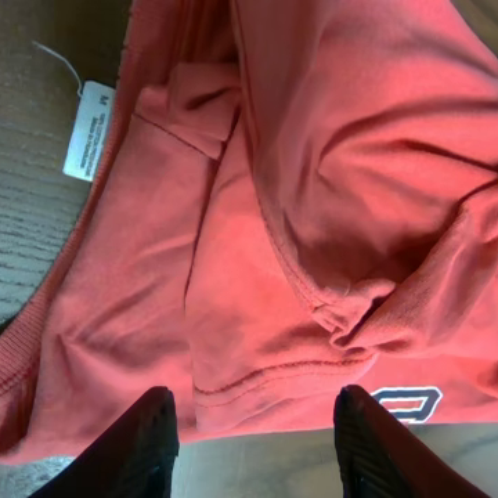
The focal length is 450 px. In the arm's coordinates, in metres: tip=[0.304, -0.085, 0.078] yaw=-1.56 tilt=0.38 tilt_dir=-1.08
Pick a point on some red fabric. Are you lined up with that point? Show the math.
Red fabric: pixel (230, 264)
Where the gripper would land: (181, 281)
Error right in the picture: about 0.018 m
Error up in the picture: about 0.006 m
Picture right, in the arm's axes = (cos(yaw), sin(yaw)) = (cos(-1.56), sin(-1.56)) = (0.011, -1.000)
Picture up, in the arm's axes = (-sin(yaw), cos(yaw)) = (1.000, 0.011)
Move = error right * picture right + error up * picture up = 0.018 * (0.011, -1.000) + 0.006 * (1.000, 0.011) = (0.006, -0.018) m
Goal = tip + move = (0.304, -0.085) + (0.006, -0.018) = (0.310, -0.103) m
Length of the move = sqrt(0.006^2 + (-0.018)^2) = 0.019 m
Lined up (within 0.02 m)? 0.019 < 0.02, so yes
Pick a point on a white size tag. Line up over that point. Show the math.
White size tag: pixel (97, 96)
Where the gripper would land: (181, 281)
Error right in the picture: about -0.024 m
Error up in the picture: about 0.066 m
Picture right, in the arm's axes = (cos(yaw), sin(yaw)) = (cos(-1.56), sin(-1.56)) = (0.011, -1.000)
Picture up, in the arm's axes = (-sin(yaw), cos(yaw)) = (1.000, 0.011)
Move = error right * picture right + error up * picture up = -0.024 * (0.011, -1.000) + 0.066 * (1.000, 0.011) = (0.066, 0.025) m
Goal = tip + move = (0.304, -0.085) + (0.066, 0.025) = (0.370, -0.060) m
Length of the move = sqrt(0.066^2 + 0.025^2) = 0.071 m
Lined up to begin with (within 0.02 m)? 0.071 >= 0.02, so no
